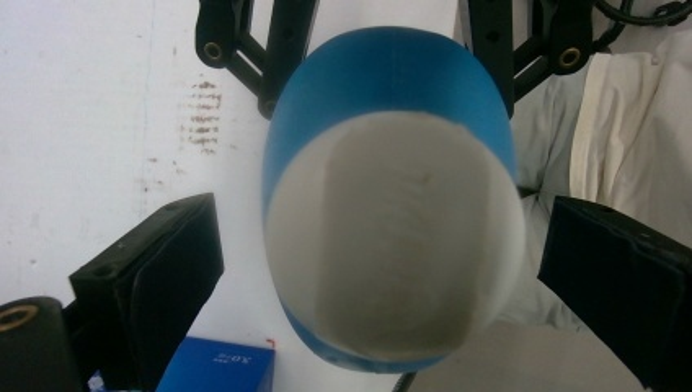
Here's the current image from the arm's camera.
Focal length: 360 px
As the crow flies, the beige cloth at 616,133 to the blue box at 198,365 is 53cm.
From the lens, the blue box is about 33cm away.
